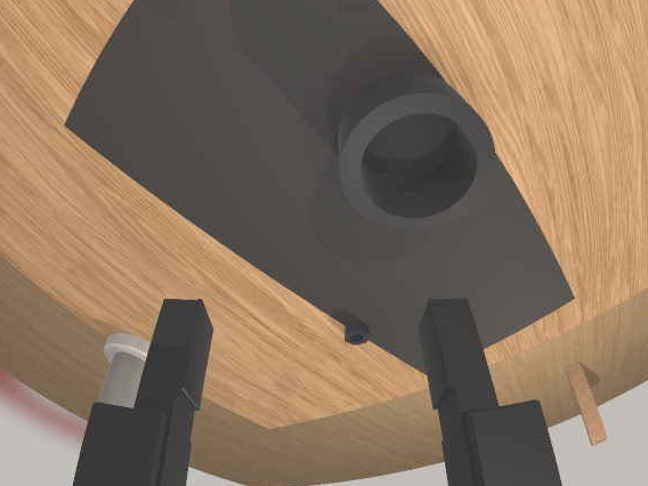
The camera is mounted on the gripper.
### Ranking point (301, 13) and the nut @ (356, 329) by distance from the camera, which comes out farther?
The nut @ (356, 329).

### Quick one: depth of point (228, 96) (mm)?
235 mm.

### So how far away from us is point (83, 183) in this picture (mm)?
280 mm.

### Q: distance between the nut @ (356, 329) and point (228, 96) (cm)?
27.1 cm.

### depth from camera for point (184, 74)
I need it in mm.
223 mm.

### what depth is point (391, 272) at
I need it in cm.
34.8 cm.

